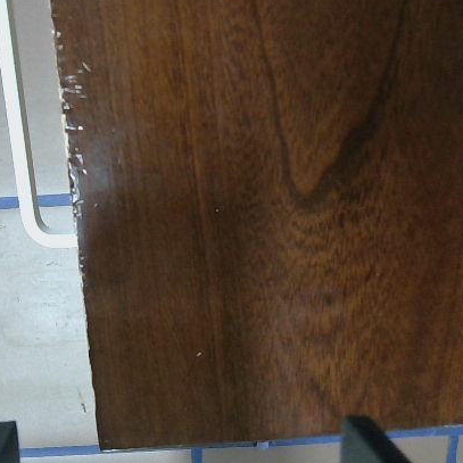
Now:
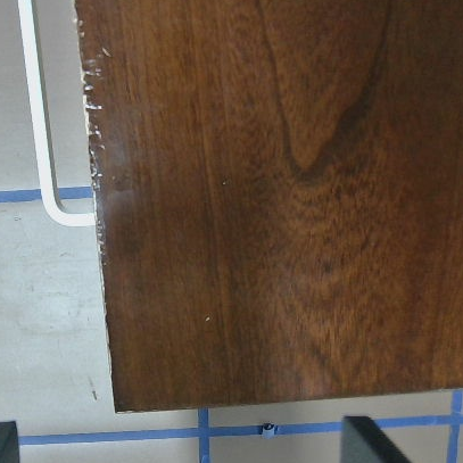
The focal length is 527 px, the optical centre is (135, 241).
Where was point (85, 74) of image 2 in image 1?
[64, 91]
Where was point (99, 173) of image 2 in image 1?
[80, 199]
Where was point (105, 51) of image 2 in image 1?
[85, 66]
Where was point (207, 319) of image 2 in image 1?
[198, 354]
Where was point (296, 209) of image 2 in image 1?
[295, 238]
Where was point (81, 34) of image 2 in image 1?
[59, 47]
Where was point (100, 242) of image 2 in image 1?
[82, 274]
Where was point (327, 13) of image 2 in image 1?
[331, 24]
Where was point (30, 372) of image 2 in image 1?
[16, 384]
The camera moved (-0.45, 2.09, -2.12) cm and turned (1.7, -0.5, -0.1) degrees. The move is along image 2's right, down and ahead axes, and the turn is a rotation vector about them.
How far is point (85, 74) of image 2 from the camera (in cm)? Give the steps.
In image 1: (64, 91)
Lens distortion: small
With the camera's turn undone = (64, 91) rotated by (-1.7, 0.5, 0.1) degrees = (69, 108)
Shift in y = 108 - 74 = 34 px
Pixels from centre = 108 - 241 = -133 px
Depth = (focal length · move down - pixels from centre · move ahead) / shift = (527 · 2.09 - (-133) · (-2.12)) / 34 = (1101.43 - 281.96) / 34 = 819.47 / 34 = 24.1 cm
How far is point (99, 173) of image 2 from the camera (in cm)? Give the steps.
In image 1: (80, 199)
Lens distortion: small
With the camera's turn undone = (80, 199) rotated by (-1.7, 0.5, 0.1) degrees = (85, 215)
Shift in y = 215 - 173 = 42 px
Pixels from centre = 215 - 241 = -26 px
Depth = (focal length · move down - pixels from centre · move ahead) / shift = (527 · 2.09 - (-26) · (-2.12)) / 42 = (1101.43 - 55.12) / 42 = 1046.31 / 42 = 24.9 cm
